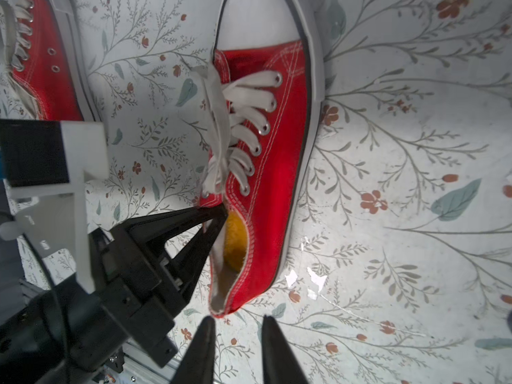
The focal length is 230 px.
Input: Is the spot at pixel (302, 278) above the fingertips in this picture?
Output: Yes.
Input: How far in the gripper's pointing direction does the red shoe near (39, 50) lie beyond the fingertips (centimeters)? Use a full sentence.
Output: The remaining forward travel before the fingers are even with the red shoe near (39, 50) is 25.7 centimeters.
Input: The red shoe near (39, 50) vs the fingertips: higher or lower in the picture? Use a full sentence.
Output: In the picture, the red shoe near (39, 50) appears higher than the fingertips.
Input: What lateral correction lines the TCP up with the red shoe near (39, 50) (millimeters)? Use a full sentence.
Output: For the fingers to line up with the red shoe near (39, 50), the hand should shift 246 millimeters left.
